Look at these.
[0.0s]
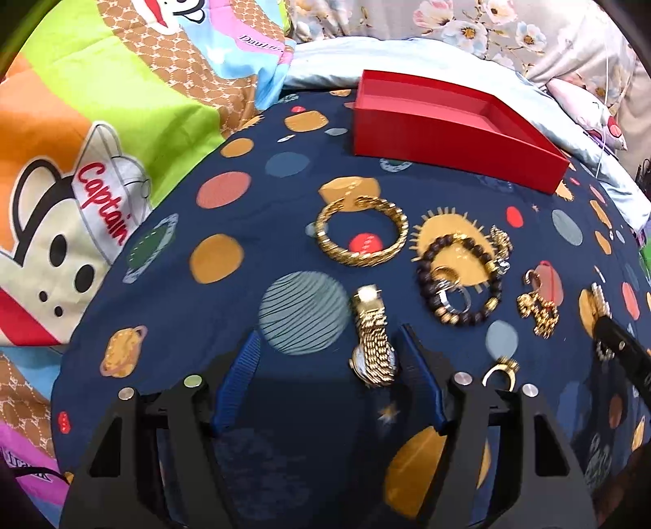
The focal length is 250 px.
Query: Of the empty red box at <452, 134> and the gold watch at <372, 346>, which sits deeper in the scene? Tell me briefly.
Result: My answer is the empty red box.
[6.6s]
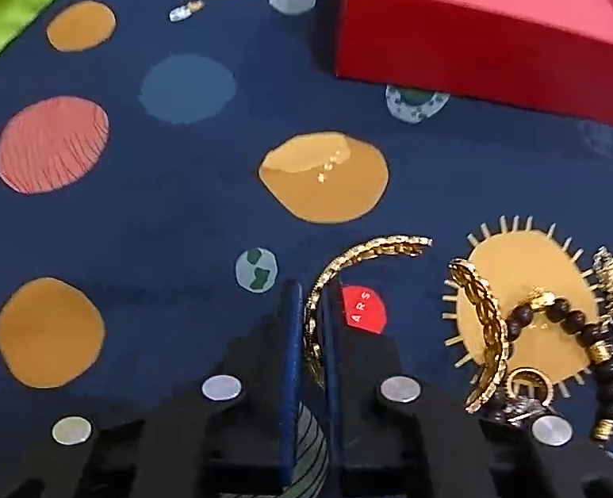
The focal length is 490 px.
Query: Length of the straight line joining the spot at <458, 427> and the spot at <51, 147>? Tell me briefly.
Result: My estimate is 0.172 m.
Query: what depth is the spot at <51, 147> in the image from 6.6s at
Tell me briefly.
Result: Somewhere near 0.172 m.
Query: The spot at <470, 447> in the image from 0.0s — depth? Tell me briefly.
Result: It's roughly 0.042 m from the lens.
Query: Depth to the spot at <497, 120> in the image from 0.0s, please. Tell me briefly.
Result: Depth: 0.291 m.
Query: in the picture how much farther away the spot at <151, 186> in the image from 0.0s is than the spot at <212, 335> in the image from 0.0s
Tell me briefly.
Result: It's 0.076 m deeper.
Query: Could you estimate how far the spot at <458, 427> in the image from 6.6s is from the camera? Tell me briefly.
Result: About 0.074 m from the camera.
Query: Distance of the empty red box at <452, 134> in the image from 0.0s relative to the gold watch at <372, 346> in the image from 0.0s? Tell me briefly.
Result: 0.190 m or so.
